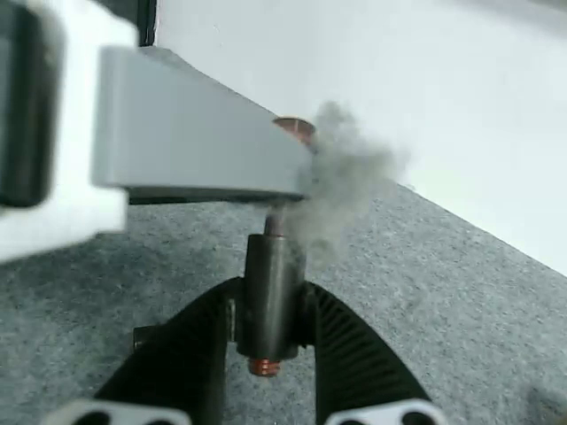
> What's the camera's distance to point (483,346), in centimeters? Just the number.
30.0
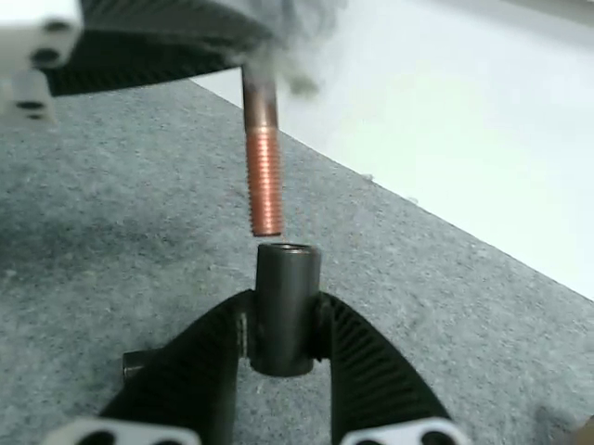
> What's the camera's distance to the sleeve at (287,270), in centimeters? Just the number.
12.0
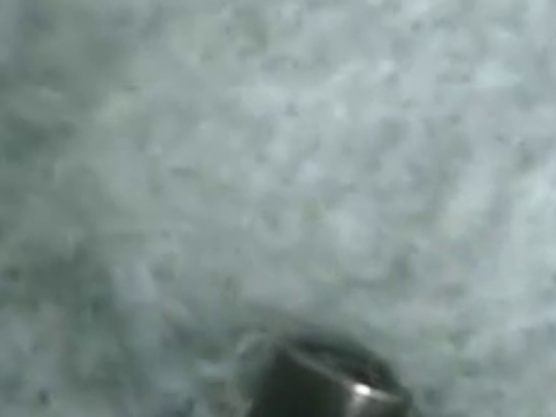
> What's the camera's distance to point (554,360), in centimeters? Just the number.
11.4
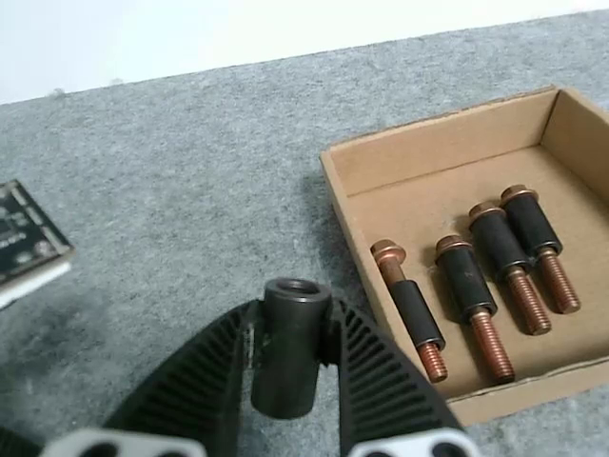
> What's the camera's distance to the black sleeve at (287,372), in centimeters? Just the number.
12.0
